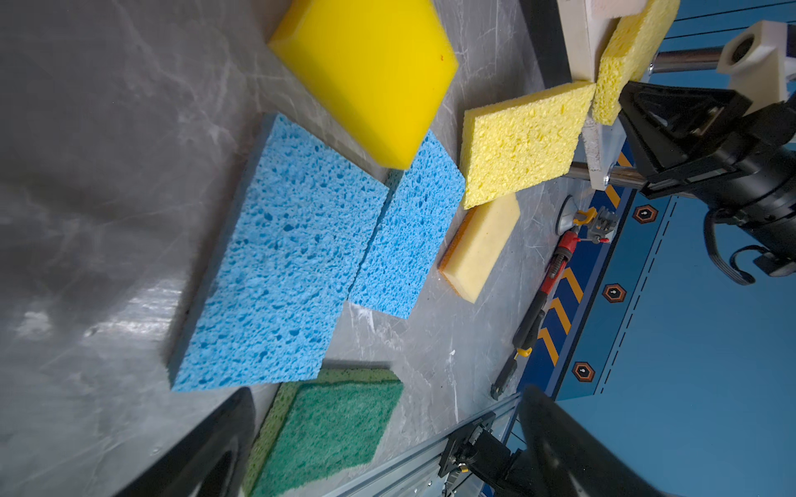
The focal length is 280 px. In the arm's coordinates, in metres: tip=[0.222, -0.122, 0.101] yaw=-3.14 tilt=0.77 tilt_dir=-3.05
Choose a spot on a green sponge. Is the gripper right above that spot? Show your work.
Green sponge: pixel (327, 418)
Where the gripper would land: (283, 306)
Offset right in the image ~ 0.017 m
Offset up in the image ~ -0.091 m
Image right, in the arm's axes = (cos(yaw), sin(yaw)) = (cos(-3.14), sin(-3.14)) = (-1.000, -0.002)
Image up, in the arm's axes = (-sin(yaw), cos(yaw)) = (0.002, -1.000)
Move = offset right * image right + offset up * image up = 0.017 * (-1.000, -0.002) + (-0.091) * (0.002, -1.000) = (-0.017, 0.091) m
Target = tip + move = (0.222, -0.122) + (-0.017, 0.091) = (0.205, -0.031) m
Length of the move = sqrt((-0.017)**2 + 0.091**2) = 0.093 m
Lined up (within 0.02 m)? 0.093 >= 0.02, so no
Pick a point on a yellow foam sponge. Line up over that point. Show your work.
Yellow foam sponge: pixel (369, 54)
Where the gripper would land: (283, 306)
Offset right in the image ~ 0.050 m
Offset up in the image ~ 0.108 m
Image right, in the arm's axes = (cos(yaw), sin(yaw)) = (cos(-3.14), sin(-3.14)) = (-1.000, -0.002)
Image up, in the arm's axes = (-sin(yaw), cos(yaw)) = (0.002, -1.000)
Move = offset right * image right + offset up * image up = 0.050 * (-1.000, -0.002) + 0.108 * (0.002, -1.000) = (-0.050, -0.108) m
Target = tip + move = (0.222, -0.122) + (-0.050, -0.108) = (0.172, -0.230) m
Length of the move = sqrt((-0.050)**2 + (-0.108)**2) = 0.119 m
Lined up already (within 0.02 m)? 0.119 >= 0.02, so no
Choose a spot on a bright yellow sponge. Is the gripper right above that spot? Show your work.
Bright yellow sponge: pixel (639, 33)
Where the gripper would land: (283, 306)
Offset right in the image ~ 0.270 m
Offset up in the image ~ 0.140 m
Image right, in the arm's axes = (cos(yaw), sin(yaw)) = (cos(-3.14), sin(-3.14)) = (-1.000, -0.002)
Image up, in the arm's axes = (-sin(yaw), cos(yaw)) = (0.002, -1.000)
Move = offset right * image right + offset up * image up = 0.270 * (-1.000, -0.002) + 0.140 * (0.002, -1.000) = (-0.270, -0.141) m
Target = tip + move = (0.222, -0.122) + (-0.270, -0.141) = (-0.048, -0.263) m
Length of the move = sqrt((-0.270)**2 + (-0.141)**2) = 0.305 m
Lined up (within 0.02 m)? 0.305 >= 0.02, so no
